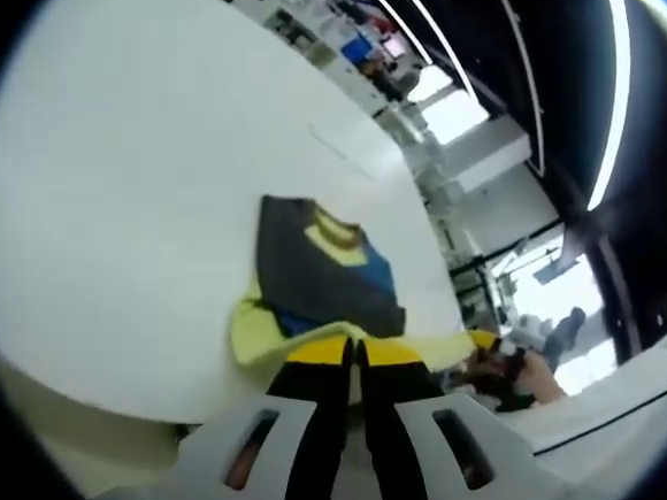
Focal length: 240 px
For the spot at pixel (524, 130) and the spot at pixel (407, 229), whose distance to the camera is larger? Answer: spot at pixel (524, 130)
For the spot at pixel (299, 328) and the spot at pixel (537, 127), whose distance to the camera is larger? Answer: spot at pixel (537, 127)
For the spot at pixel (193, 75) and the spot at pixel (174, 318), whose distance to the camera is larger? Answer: spot at pixel (193, 75)
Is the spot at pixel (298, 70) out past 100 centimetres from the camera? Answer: No
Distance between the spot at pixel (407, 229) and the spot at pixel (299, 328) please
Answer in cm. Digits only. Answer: 57.8
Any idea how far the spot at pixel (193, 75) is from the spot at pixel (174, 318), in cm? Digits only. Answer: 41.2
